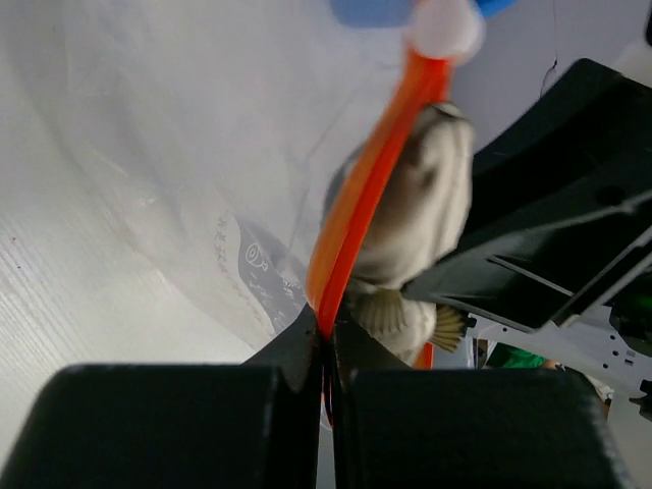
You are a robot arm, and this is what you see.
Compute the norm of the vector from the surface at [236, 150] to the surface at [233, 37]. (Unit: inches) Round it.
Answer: Estimated: 4 inches.
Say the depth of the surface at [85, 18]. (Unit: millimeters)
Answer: 276 millimeters or so.
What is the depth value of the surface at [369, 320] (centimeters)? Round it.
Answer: Roughly 13 centimeters from the viewpoint.
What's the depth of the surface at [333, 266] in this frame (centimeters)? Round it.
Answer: Looks like 11 centimeters.
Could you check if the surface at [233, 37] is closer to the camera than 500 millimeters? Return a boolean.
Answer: True
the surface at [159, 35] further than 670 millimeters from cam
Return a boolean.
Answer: False
